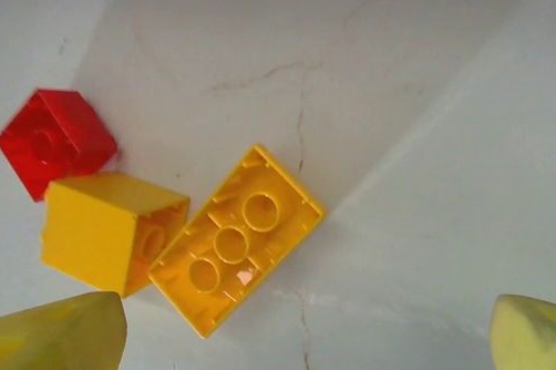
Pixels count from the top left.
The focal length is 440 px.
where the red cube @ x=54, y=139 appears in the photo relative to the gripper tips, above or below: above
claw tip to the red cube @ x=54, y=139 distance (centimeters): 12
